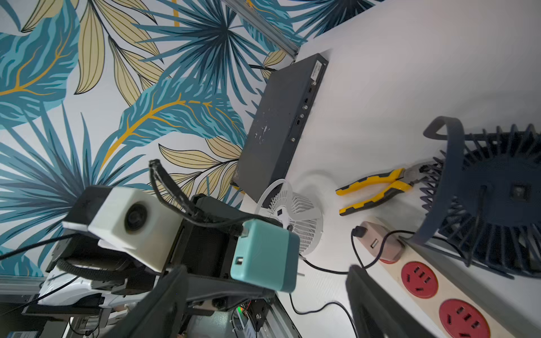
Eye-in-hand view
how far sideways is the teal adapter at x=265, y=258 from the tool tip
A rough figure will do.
1mm left or so.
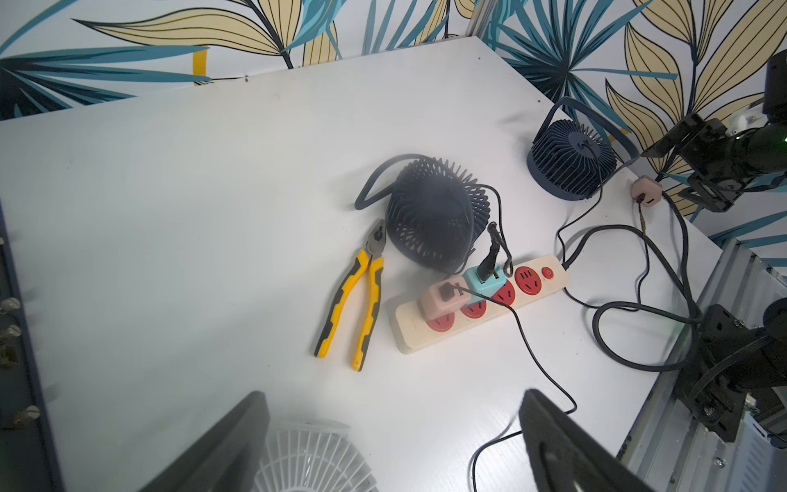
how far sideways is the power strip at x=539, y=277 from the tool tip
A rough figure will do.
191mm right or so.
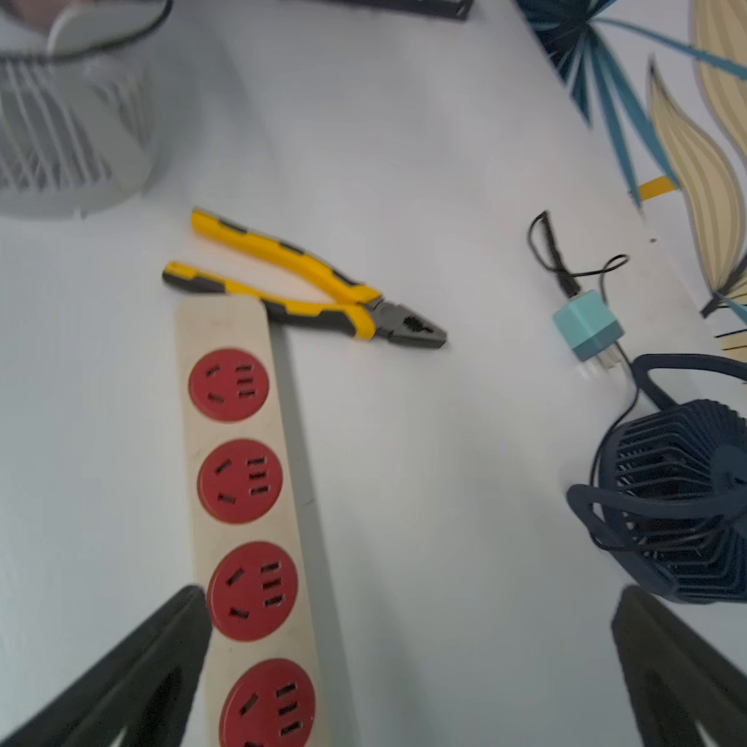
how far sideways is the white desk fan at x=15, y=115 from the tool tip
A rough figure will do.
190mm left or so.
